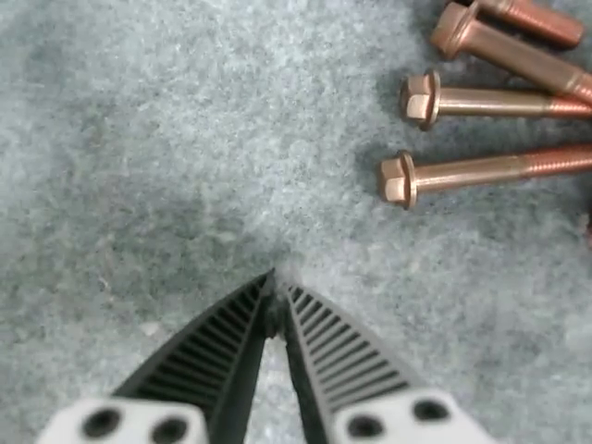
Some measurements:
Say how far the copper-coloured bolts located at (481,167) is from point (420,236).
~3.0 cm.

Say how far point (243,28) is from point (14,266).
~12.3 cm.

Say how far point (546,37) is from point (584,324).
~9.6 cm.

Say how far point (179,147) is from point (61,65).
~5.5 cm.

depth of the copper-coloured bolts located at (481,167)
~13.7 cm.

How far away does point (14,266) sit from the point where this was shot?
~15.8 cm.

